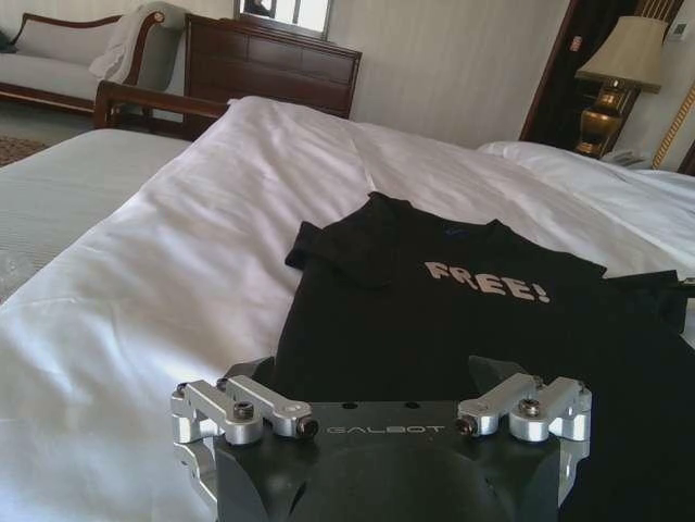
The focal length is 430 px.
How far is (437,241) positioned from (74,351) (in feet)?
1.674

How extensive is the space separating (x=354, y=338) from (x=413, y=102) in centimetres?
351.9

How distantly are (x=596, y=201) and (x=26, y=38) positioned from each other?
375.6 cm

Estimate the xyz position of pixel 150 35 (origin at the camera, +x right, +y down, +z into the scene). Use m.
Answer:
(-1.195, -1.387, 2.547)

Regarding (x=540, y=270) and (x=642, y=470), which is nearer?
(x=642, y=470)

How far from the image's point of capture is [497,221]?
0.784 metres

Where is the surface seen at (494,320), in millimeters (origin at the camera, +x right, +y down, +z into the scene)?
(166, 61, 489)

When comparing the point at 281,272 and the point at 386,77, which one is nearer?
the point at 281,272

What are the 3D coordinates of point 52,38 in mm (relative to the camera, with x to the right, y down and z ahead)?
(-2097, -1610, 3001)

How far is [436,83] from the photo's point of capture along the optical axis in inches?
138.00

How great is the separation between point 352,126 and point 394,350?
1233 millimetres

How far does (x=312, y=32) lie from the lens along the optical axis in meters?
3.208

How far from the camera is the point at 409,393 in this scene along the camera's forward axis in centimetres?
34.2

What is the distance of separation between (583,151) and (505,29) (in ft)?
4.829

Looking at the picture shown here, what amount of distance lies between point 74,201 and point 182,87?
2.536 meters

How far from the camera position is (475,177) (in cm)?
116.6

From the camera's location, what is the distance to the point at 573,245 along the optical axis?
83.4 centimetres

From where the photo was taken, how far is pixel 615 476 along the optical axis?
1.026 feet

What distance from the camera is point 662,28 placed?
86.67 inches

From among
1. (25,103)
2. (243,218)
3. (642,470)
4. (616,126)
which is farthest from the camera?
(25,103)

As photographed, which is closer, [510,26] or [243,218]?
[243,218]

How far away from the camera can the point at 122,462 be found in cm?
23.3

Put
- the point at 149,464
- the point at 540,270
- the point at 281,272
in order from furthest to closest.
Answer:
the point at 540,270 → the point at 281,272 → the point at 149,464
